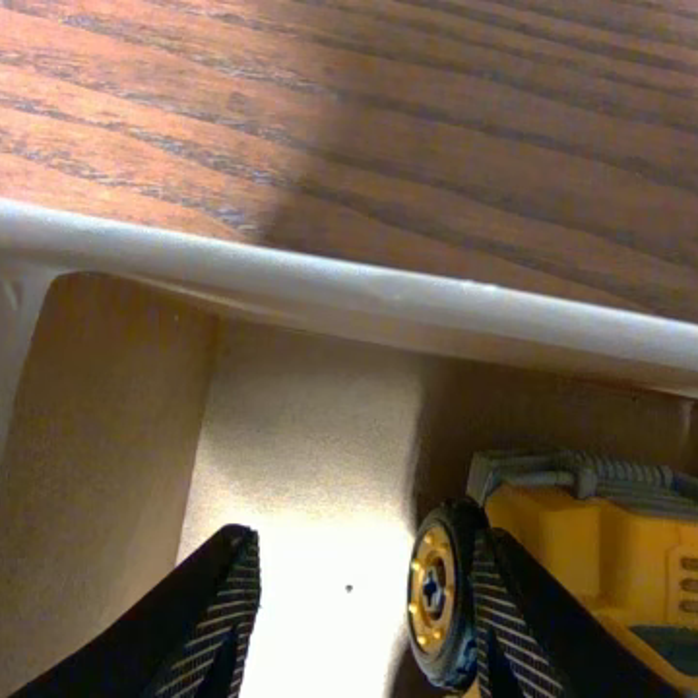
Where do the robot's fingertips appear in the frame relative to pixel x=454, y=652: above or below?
above
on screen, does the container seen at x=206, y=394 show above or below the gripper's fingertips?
above
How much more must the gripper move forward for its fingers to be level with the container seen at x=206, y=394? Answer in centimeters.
5.6
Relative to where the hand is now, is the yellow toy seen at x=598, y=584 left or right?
right
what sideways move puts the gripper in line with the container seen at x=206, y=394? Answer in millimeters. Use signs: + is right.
-36
